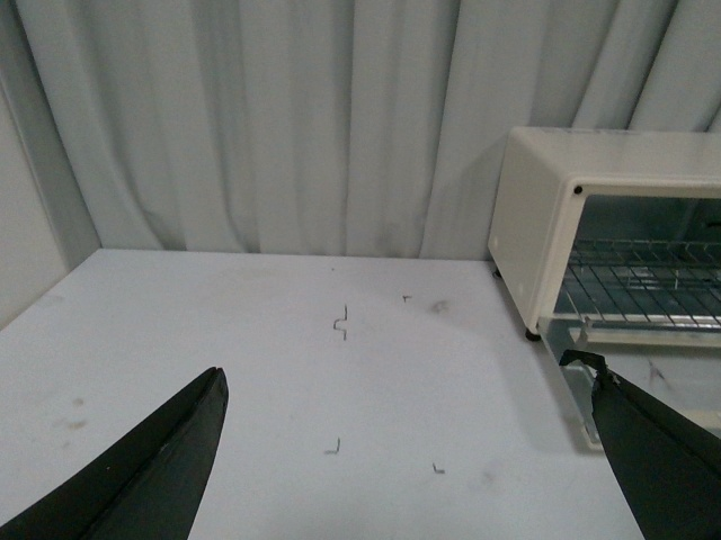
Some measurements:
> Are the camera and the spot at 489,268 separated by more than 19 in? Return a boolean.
True
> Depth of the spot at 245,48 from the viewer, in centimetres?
Looks like 51.9 cm.
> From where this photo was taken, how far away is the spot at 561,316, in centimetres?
It's roughly 46.2 cm from the lens.
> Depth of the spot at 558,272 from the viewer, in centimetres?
About 43.9 cm from the camera.
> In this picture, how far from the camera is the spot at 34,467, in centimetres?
I'd estimate 36.4 cm.
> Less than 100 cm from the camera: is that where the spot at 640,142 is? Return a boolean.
True
